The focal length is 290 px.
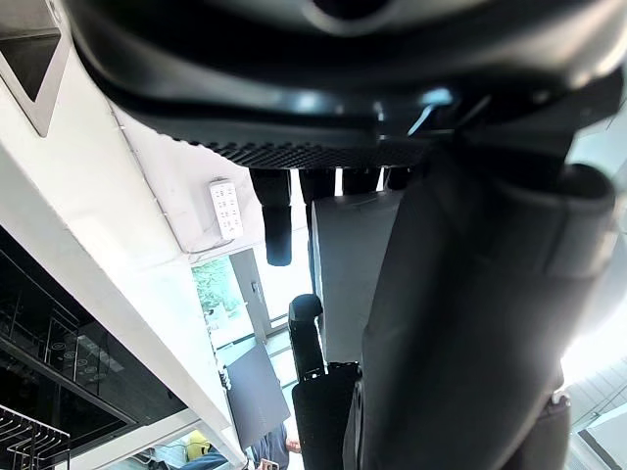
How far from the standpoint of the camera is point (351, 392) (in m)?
0.158

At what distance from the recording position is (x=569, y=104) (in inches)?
1.88

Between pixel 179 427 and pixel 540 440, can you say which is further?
pixel 179 427

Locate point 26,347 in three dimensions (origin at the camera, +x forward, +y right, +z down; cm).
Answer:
(38.2, -39.7, 13.2)

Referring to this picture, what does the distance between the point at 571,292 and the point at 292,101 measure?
0.185 feet

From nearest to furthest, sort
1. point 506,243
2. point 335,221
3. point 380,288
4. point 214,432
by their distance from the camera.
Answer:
point 506,243
point 380,288
point 335,221
point 214,432

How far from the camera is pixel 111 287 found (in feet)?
1.120

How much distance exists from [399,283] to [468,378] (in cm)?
2.2

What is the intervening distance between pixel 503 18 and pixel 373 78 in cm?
1.9

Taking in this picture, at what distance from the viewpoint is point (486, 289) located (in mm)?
49

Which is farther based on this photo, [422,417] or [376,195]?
[376,195]

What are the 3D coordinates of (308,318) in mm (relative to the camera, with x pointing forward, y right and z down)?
(148, -10, 36)

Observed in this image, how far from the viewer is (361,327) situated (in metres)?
0.098

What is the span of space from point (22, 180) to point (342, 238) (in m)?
0.291

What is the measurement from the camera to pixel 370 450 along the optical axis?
0.084 meters

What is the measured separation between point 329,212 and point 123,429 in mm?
797

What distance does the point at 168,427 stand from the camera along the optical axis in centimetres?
67.3

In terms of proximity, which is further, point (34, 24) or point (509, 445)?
point (34, 24)

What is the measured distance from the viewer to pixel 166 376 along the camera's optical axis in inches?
19.61

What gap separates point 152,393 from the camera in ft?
1.897

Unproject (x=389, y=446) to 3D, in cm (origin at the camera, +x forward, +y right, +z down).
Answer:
(7.2, 1.5, 4.9)

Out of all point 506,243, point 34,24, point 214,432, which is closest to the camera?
point 506,243

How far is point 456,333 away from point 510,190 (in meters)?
0.026
